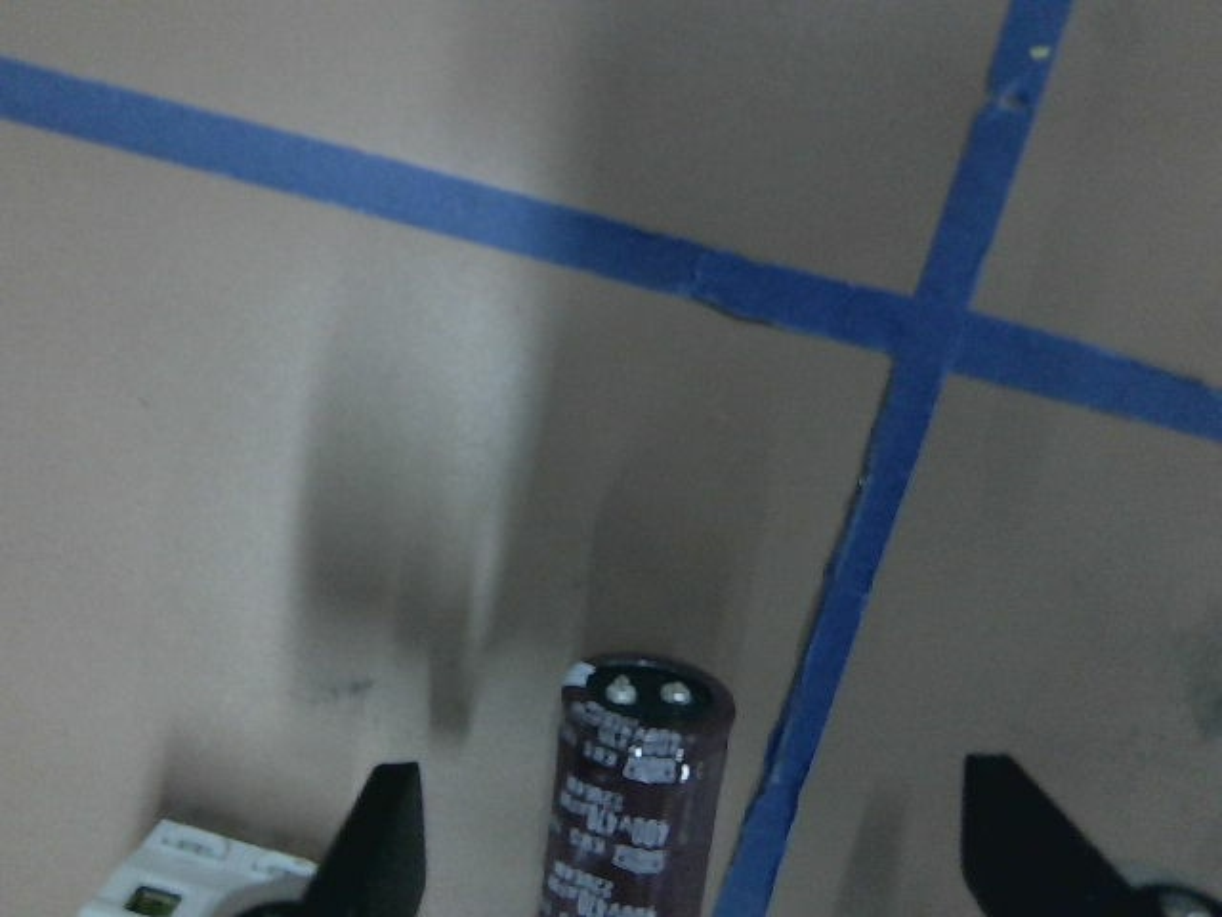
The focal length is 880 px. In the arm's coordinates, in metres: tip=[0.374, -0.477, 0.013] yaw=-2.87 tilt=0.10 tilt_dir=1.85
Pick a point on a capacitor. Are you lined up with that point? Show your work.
Capacitor: at (640, 791)
Spot straight below the gripper: (684, 778)
Error right in the image: about -0.009 m
Error up in the image: about 0.009 m
Image right, in the arm's axes = (cos(yaw), sin(yaw)) = (cos(-2.87), sin(-2.87)) = (-0.963, -0.268)
Image up, in the arm's axes = (-sin(yaw), cos(yaw)) = (0.268, -0.963)
Move = error right * image right + error up * image up = -0.009 * (-0.963, -0.268) + 0.009 * (0.268, -0.963) = (0.011, -0.006) m
Goal = tip + move = (0.374, -0.477) + (0.011, -0.006) = (0.385, -0.483) m
Distance to move = sqrt(0.011^2 + (-0.006)^2) = 0.013 m
Lined up (within 0.02 m)? 0.013 < 0.02, so yes
